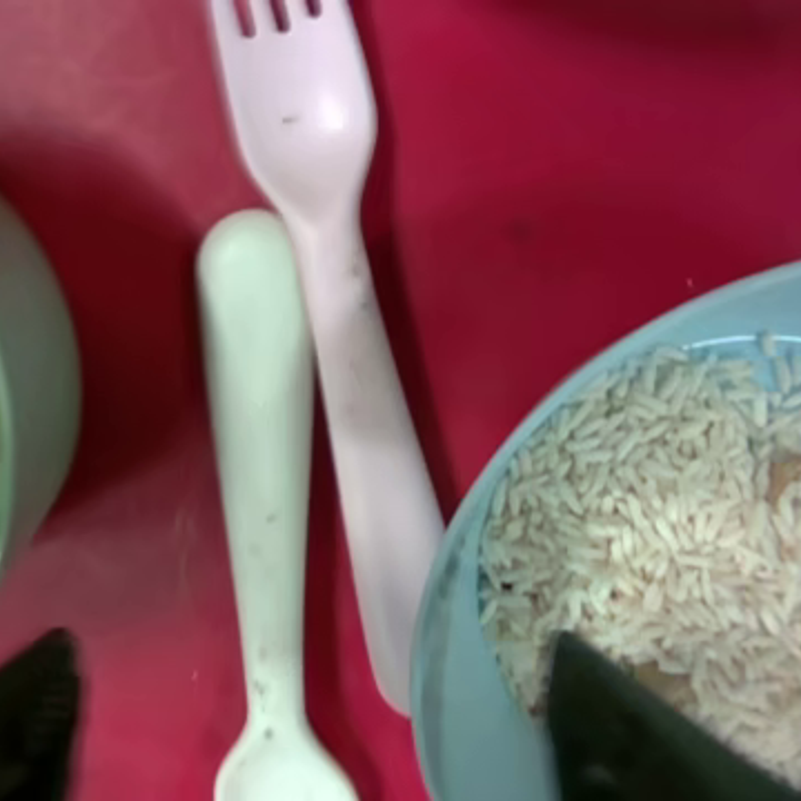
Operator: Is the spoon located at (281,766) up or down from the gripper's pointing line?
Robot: Move the gripper down.
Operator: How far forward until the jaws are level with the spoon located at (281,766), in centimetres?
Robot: Estimated 3.6 centimetres.
